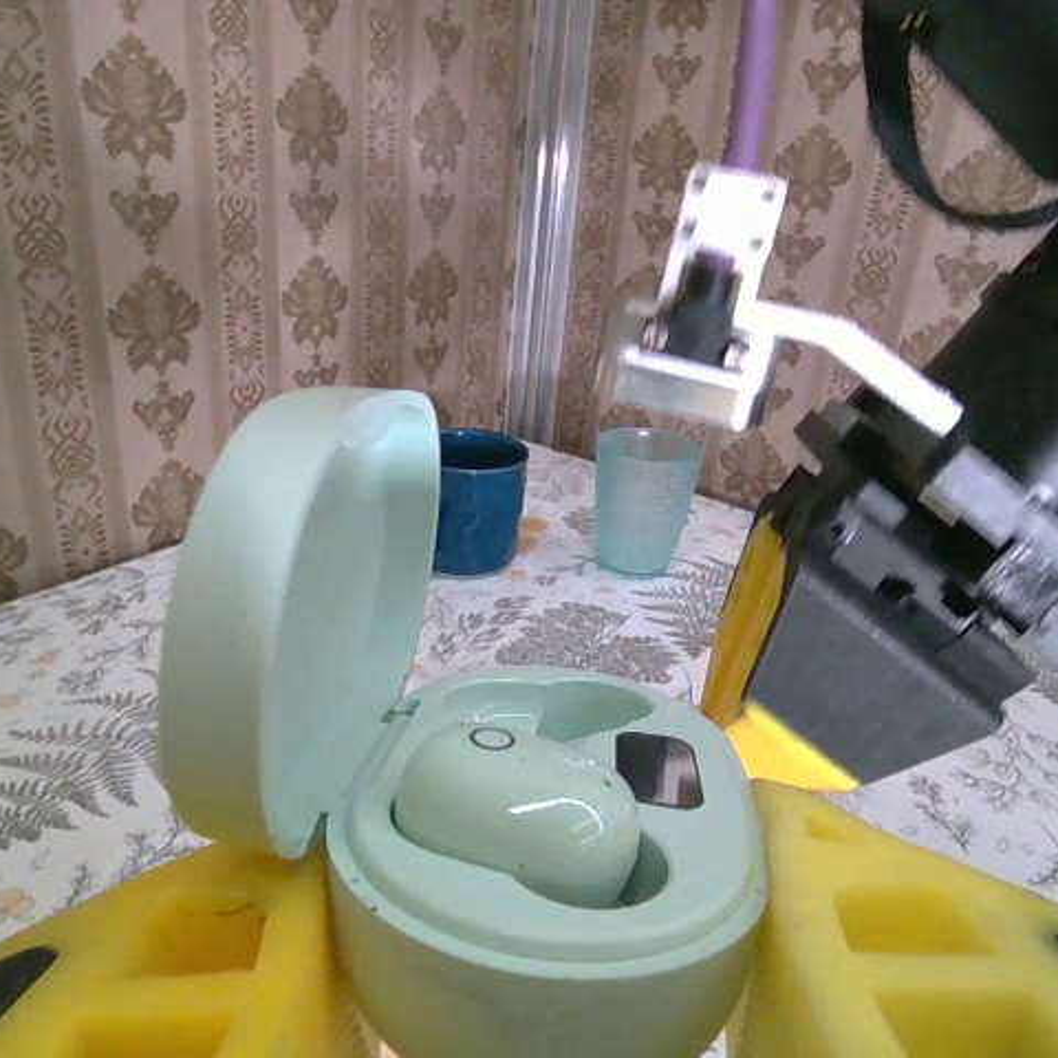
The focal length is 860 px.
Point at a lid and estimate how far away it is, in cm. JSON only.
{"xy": [311, 640], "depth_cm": 7.6}
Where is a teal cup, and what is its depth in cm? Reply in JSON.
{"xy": [649, 468], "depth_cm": 59.7}
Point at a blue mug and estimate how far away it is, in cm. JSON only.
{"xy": [488, 497], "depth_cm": 59.4}
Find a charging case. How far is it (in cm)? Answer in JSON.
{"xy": [292, 728], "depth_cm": 7.0}
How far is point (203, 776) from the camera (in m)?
0.061
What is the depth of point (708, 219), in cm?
17.4
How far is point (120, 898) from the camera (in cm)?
6.8
